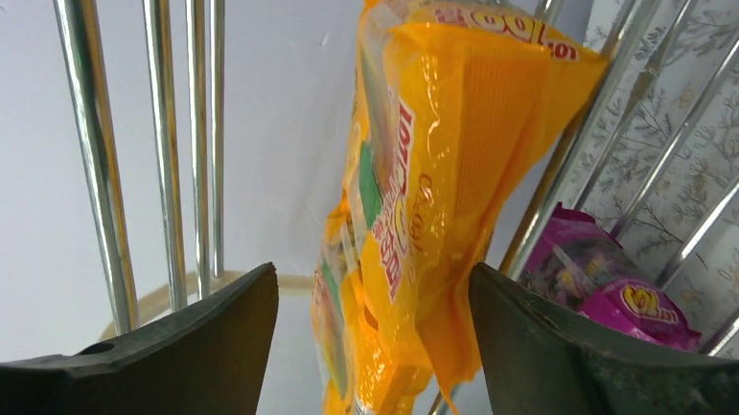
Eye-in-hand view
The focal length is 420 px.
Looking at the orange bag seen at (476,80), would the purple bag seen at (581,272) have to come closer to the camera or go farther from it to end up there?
Closer
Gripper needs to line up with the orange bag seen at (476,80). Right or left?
Right
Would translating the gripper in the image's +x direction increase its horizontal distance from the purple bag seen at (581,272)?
No
